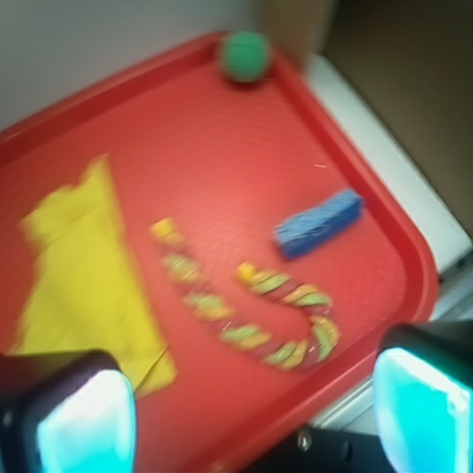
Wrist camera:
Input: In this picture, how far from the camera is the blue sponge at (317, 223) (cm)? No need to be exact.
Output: 24 centimeters
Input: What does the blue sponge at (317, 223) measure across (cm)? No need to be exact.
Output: 3 centimeters
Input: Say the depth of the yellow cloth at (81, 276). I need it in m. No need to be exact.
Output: 0.23 meters
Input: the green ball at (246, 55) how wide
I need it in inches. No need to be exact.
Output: 2 inches
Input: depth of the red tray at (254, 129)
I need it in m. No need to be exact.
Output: 0.29 meters
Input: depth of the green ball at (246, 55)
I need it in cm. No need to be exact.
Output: 28 centimeters
